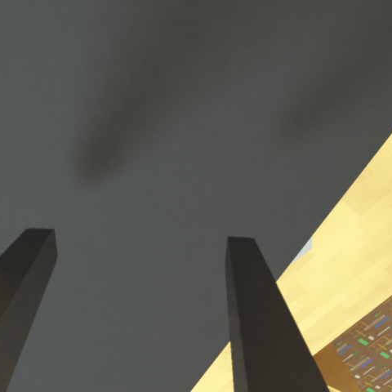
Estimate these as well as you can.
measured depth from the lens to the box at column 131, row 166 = 11.9 cm.
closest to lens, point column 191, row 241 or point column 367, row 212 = Point column 191, row 241.
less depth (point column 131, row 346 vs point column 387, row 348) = Point column 131, row 346.
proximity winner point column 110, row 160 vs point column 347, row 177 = Point column 110, row 160.
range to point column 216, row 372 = 32.4 cm.
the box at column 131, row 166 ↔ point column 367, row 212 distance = 19.1 cm.
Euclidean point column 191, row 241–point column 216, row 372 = 21.5 cm.
